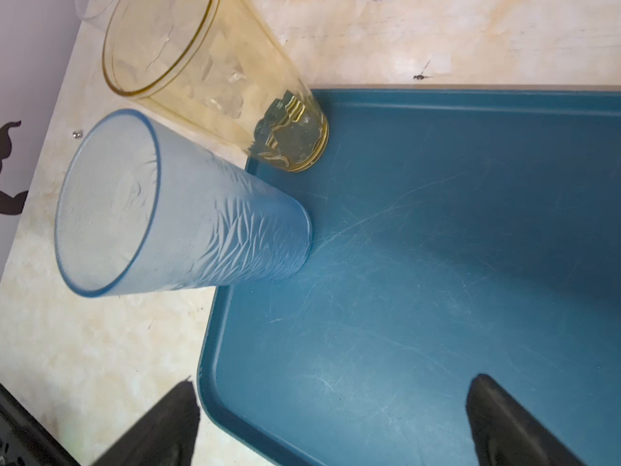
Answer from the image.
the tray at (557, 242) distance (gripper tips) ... 17.1 cm
